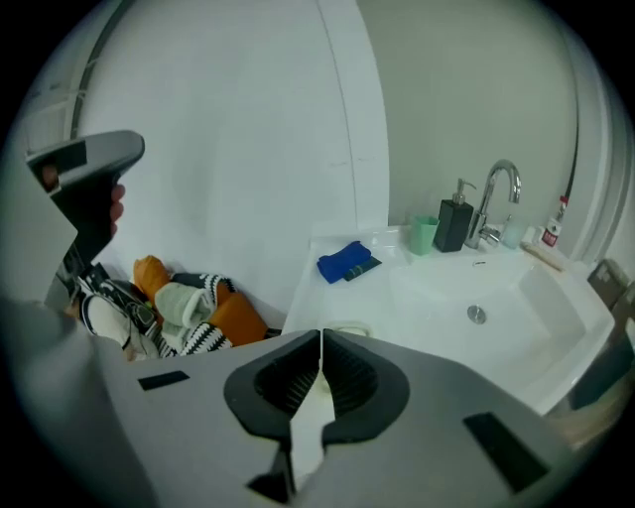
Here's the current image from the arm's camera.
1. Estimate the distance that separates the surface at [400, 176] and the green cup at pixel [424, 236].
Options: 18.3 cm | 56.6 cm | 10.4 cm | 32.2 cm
32.2 cm
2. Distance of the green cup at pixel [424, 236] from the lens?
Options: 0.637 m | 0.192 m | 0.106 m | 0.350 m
0.350 m
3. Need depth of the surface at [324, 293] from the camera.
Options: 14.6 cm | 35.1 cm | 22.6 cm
35.1 cm
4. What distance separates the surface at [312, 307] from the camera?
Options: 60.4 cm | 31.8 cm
31.8 cm
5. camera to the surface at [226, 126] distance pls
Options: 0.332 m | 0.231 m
0.332 m
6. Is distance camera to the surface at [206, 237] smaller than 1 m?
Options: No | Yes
Yes
